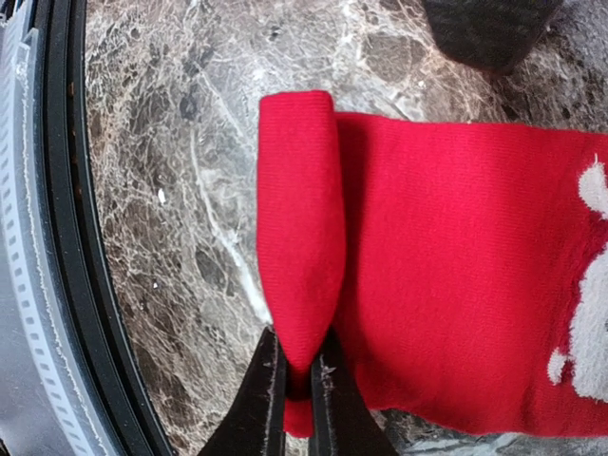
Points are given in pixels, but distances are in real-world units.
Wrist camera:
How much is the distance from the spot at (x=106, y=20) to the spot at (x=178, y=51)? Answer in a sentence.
I get 6.3 cm.
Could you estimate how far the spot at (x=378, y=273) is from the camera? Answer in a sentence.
I'd estimate 7.9 cm.
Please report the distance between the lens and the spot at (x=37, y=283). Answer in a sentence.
The depth is 14.9 cm.
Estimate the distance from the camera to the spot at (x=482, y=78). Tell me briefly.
Roughly 7.0 cm from the viewpoint.
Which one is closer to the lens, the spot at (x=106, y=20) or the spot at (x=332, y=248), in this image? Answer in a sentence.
That would be the spot at (x=332, y=248).
